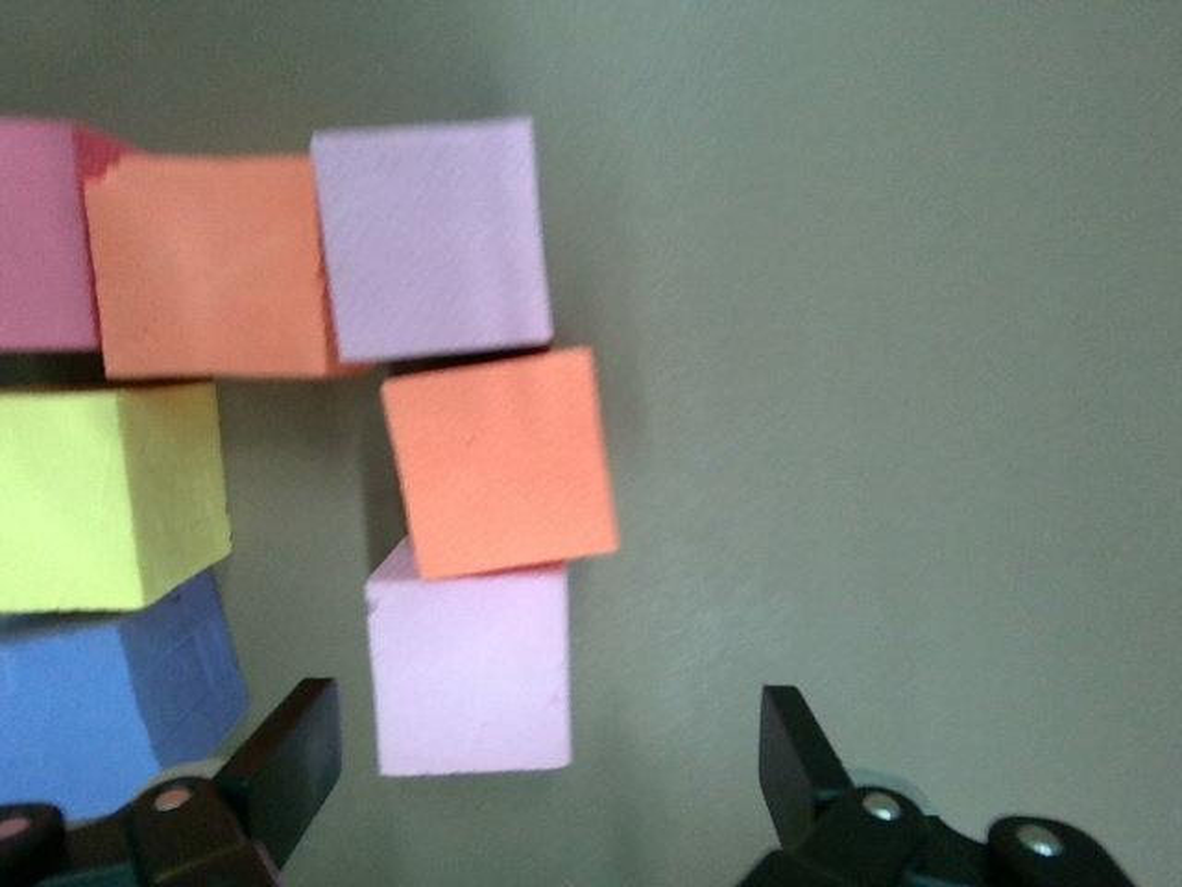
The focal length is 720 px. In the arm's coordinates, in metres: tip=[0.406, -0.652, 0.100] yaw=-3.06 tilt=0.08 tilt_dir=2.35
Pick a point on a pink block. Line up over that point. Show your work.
Pink block: at (466, 651)
Spot straight below the gripper: (553, 646)
Gap right in the picture ~ -0.025 m
Gap up in the picture ~ -0.001 m
Picture right, in the arm's axes = (cos(yaw), sin(yaw)) = (cos(-3.06), sin(-3.06)) = (-0.997, -0.082)
Picture up, in the arm's axes = (-sin(yaw), cos(yaw)) = (0.082, -0.997)
Move = gap right * picture right + gap up * picture up = -0.025 * (-0.997, -0.082) + (-0.001) * (0.082, -0.997) = (0.025, 0.003) m
Goal = tip + move = (0.406, -0.652) + (0.025, 0.003) = (0.431, -0.649) m
Distance to move = sqrt(0.025**2 + 0.003**2) = 0.025 m
Lined up before moving (within 0.02 m)? 0.025 >= 0.02, so no
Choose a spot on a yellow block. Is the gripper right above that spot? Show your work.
Yellow block: at (113, 481)
Spot straight below the gripper: (553, 646)
Gap right in the picture ~ -0.121 m
Gap up in the picture ~ 0.051 m
Picture right, in the arm's axes = (cos(yaw), sin(yaw)) = (cos(-3.06), sin(-3.06)) = (-0.997, -0.082)
Picture up, in the arm's axes = (-sin(yaw), cos(yaw)) = (0.082, -0.997)
Move = gap right * picture right + gap up * picture up = -0.121 * (-0.997, -0.082) + 0.051 * (0.082, -0.997) = (0.125, -0.041) m
Goal = tip + move = (0.406, -0.652) + (0.125, -0.041) = (0.531, -0.693) m
Distance to move = sqrt(0.125**2 + (-0.041)**2) = 0.132 m
Lined up (within 0.02 m)? 0.132 >= 0.02, so no
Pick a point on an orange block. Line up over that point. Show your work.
Orange block: at (499, 442)
Spot straight below the gripper: (553, 646)
Gap right in the picture ~ -0.013 m
Gap up in the picture ~ 0.058 m
Picture right, in the arm's axes = (cos(yaw), sin(yaw)) = (cos(-3.06), sin(-3.06)) = (-0.997, -0.082)
Picture up, in the arm's axes = (-sin(yaw), cos(yaw)) = (0.082, -0.997)
Move = gap right * picture right + gap up * picture up = -0.013 * (-0.997, -0.082) + 0.058 * (0.082, -0.997) = (0.018, -0.057) m
Goal = tip + move = (0.406, -0.652) + (0.018, -0.057) = (0.424, -0.709) m
Distance to move = sqrt(0.018**2 + (-0.057)**2) = 0.060 m
Lined up before moving (within 0.02 m)? 0.060 >= 0.02, so no
